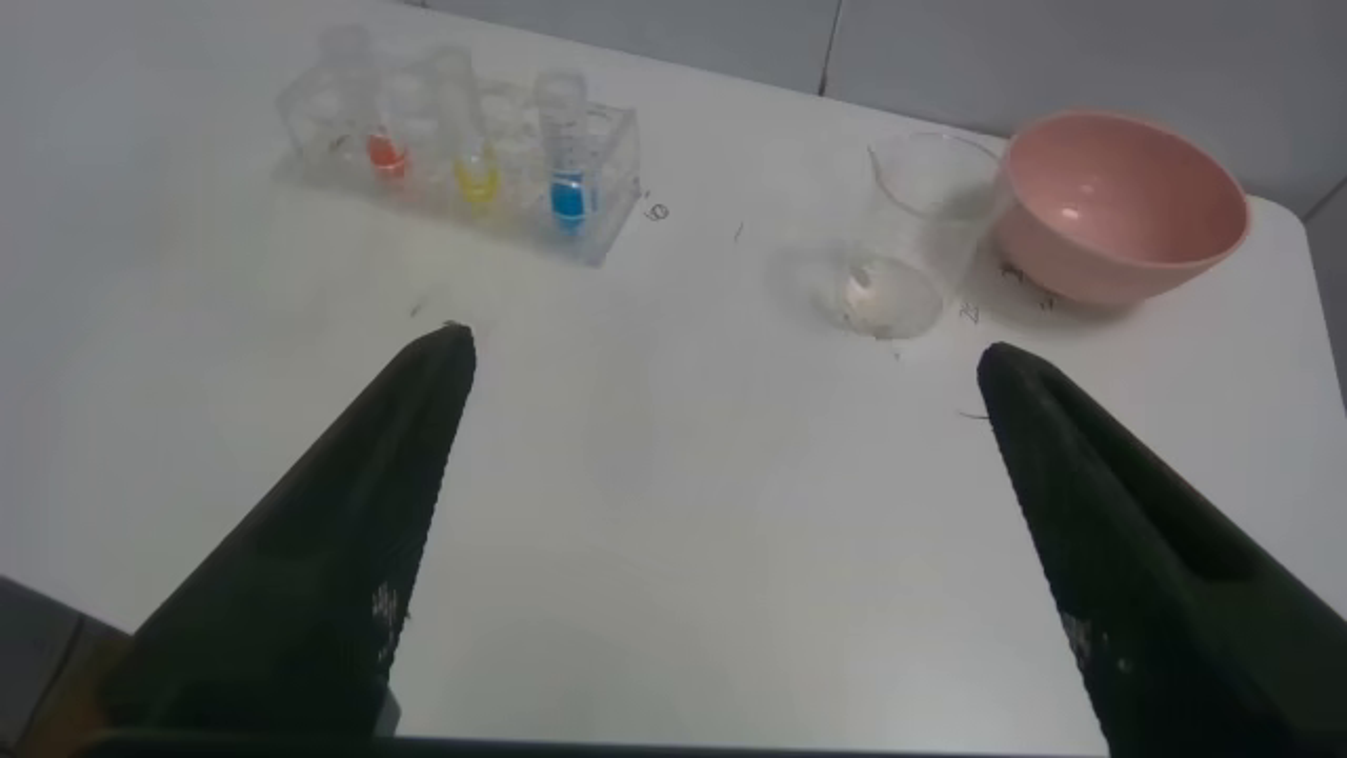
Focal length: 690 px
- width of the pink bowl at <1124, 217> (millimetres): 147
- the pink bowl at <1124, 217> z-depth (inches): 19.1
